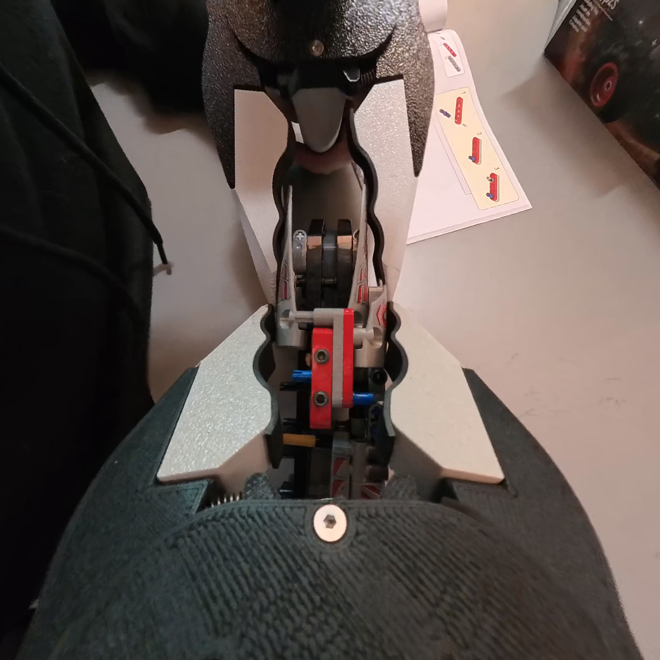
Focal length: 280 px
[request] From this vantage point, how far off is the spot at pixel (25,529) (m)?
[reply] The depth is 0.146 m.
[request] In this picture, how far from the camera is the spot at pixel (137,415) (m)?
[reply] The camera is 0.190 m from the spot at pixel (137,415).
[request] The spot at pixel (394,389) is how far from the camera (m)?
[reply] Roughly 0.082 m.
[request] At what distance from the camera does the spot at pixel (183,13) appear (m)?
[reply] The camera is 0.180 m from the spot at pixel (183,13).
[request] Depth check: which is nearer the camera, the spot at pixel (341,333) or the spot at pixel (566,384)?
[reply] The spot at pixel (341,333), by the look of it.
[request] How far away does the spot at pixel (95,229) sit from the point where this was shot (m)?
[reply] That's 0.168 m.
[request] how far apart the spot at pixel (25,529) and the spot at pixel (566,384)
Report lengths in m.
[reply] ~0.341 m
